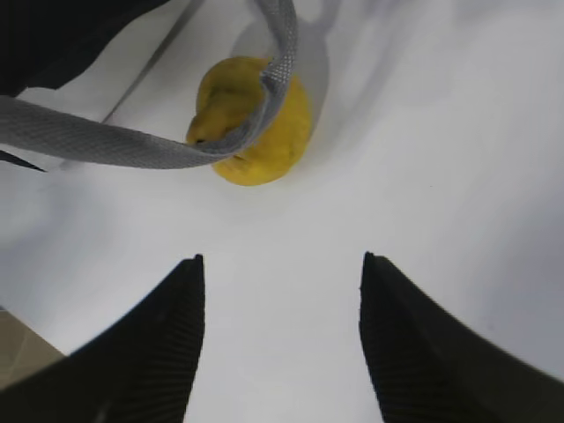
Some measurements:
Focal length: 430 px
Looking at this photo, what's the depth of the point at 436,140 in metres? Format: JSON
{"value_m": 0.269}
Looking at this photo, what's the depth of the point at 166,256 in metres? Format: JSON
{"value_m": 0.310}
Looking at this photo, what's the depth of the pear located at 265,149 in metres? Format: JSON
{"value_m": 0.239}
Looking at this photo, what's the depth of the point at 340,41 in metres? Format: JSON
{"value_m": 0.278}
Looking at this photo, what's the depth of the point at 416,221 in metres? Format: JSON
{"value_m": 0.275}
